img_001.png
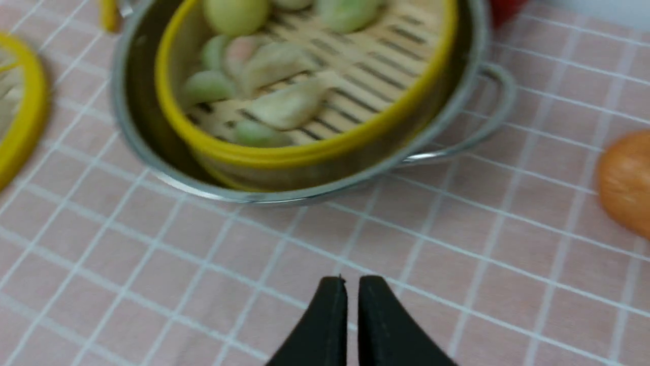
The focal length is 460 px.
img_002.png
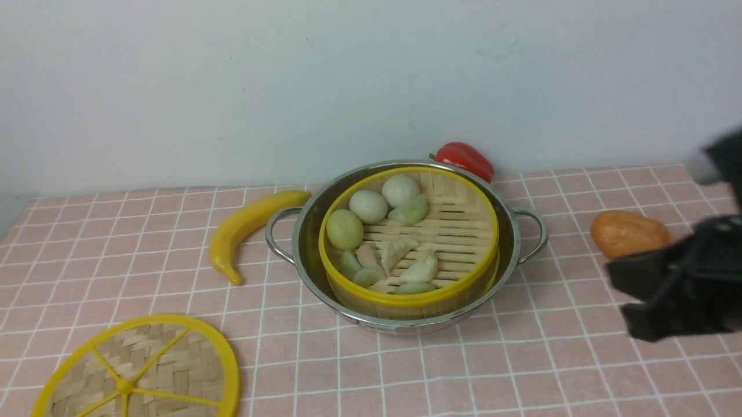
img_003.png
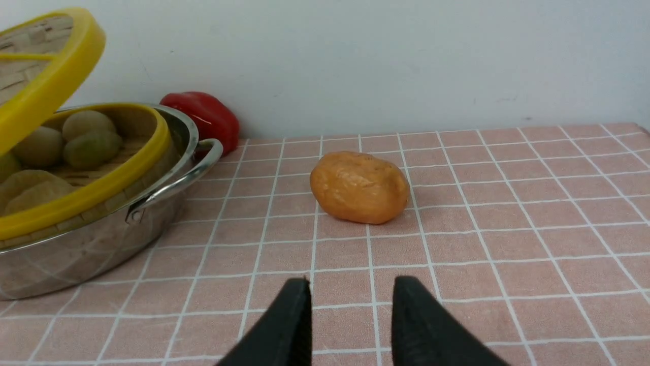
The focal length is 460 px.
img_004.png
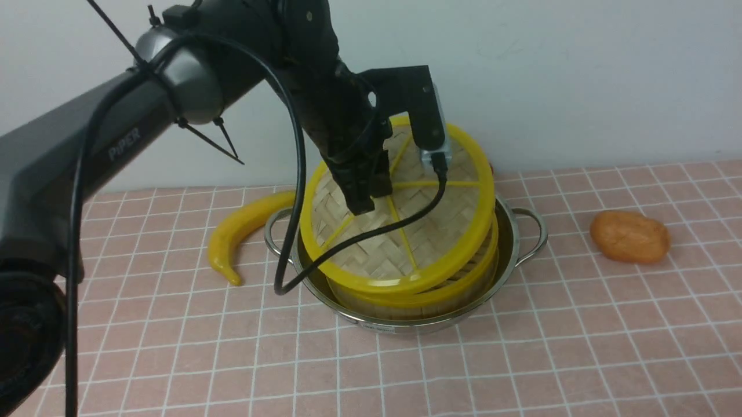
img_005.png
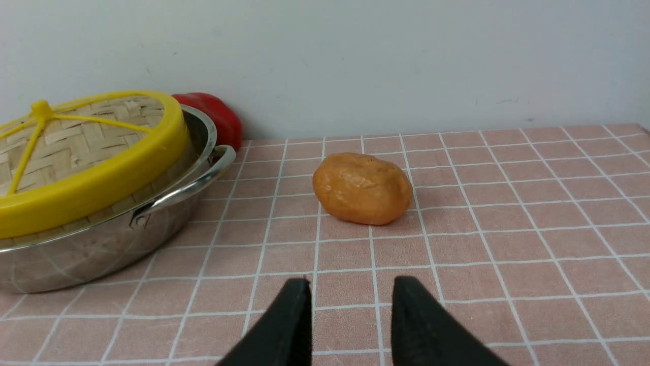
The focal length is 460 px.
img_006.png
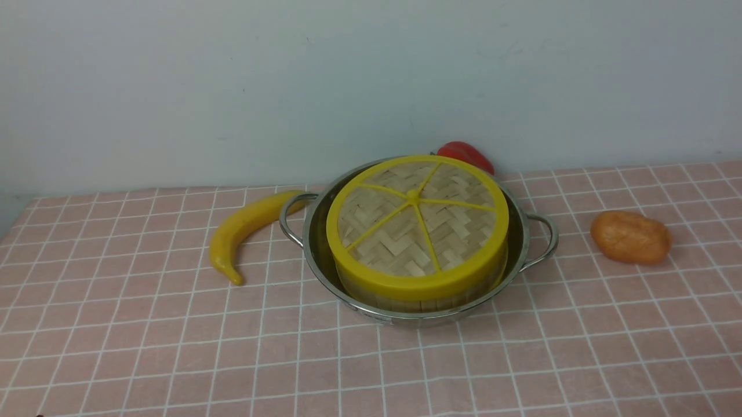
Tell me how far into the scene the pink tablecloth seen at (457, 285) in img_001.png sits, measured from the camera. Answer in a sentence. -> The pink tablecloth seen at (457, 285) in img_001.png sits 12.9 inches from the camera.
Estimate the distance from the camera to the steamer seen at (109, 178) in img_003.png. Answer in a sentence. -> The steamer seen at (109, 178) in img_003.png is at a depth of 14.1 inches.
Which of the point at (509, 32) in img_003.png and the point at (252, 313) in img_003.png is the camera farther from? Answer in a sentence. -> Of the point at (509, 32) in img_003.png and the point at (252, 313) in img_003.png, the more distant from the viewpoint is the point at (509, 32) in img_003.png.
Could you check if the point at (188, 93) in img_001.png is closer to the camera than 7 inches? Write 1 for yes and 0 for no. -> 0
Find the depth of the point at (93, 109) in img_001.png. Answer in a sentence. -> The image puts the point at (93, 109) in img_001.png at a depth of 17.5 inches.
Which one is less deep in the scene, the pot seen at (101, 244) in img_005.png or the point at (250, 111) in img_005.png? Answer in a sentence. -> Of the pot seen at (101, 244) in img_005.png and the point at (250, 111) in img_005.png, the camera is closer to the pot seen at (101, 244) in img_005.png.
